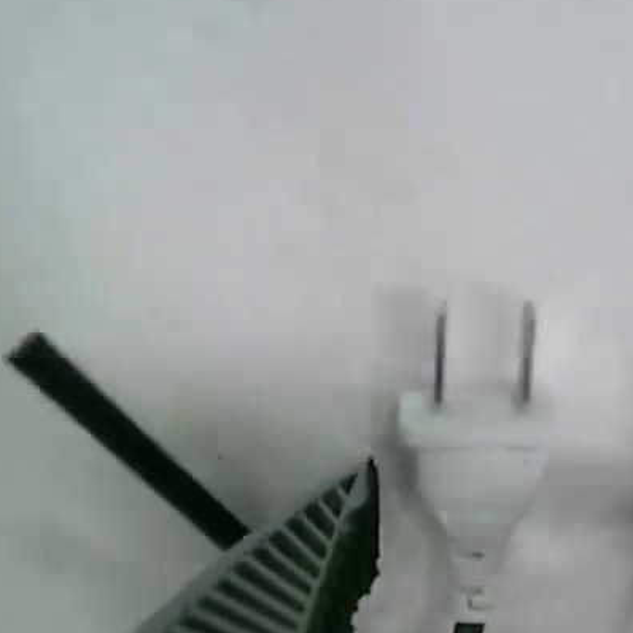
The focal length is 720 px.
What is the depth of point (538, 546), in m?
0.133
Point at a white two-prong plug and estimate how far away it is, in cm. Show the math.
Pixel: (479, 438)
Edges: (417, 469), (546, 452)
Apparent span = sqrt((546 - 417)^2 + (469 - 452)^2) = 130 px
Physical span ≈ 2.1 cm
Distance from the camera = focal length * physical span / apparent span = 720 * 2.1 / 130 = 11.6 cm
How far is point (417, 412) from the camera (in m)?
0.118
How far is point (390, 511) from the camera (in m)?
0.132
